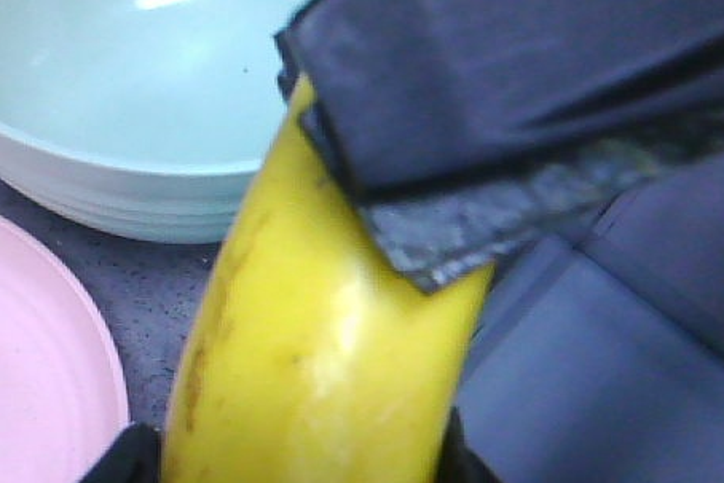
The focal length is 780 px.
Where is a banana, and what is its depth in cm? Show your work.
Pixel: (321, 370)
Edges: (170, 398), (438, 452)
Span in pixels = sqrt((438 - 170)^2 + (452 - 398)^2) = 273 px
Physical span: about 3.8 cm
Distance from the camera = focal length * physical span / span in pixels = 780 * 3.8 / 273 = 10.9 cm
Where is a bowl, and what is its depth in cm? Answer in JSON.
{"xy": [115, 93], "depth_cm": 32.6}
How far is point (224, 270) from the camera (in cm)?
10.9
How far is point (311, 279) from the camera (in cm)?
10.2
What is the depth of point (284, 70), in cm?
11.9
